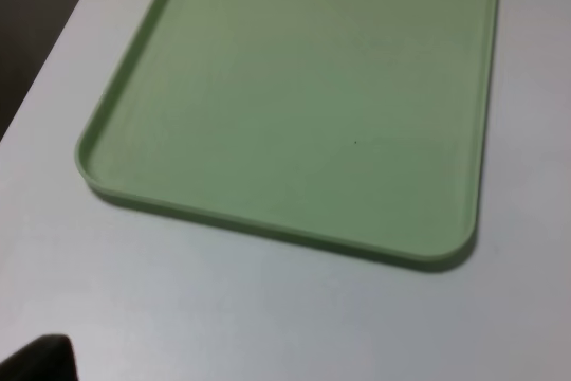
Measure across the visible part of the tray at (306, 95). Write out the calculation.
Actual size: about 23.9 cm
Edge pixels: (111, 82), (486, 117)
Size in the image = sqrt((486 - 111)^2 + (117 - 82)^2) = 377 px
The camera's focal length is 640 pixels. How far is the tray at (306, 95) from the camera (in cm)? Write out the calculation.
Depth = focal length * actual size / size in the image = 640 * 23.9 / 377 = 40.6 cm
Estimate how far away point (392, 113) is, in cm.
41.3
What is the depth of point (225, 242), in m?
0.364
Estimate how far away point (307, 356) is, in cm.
32.9
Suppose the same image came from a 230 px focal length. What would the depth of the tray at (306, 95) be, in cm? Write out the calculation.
Depth = focal length * actual size / size in the image = 230 * 23.9 / 377 = 14.6 cm
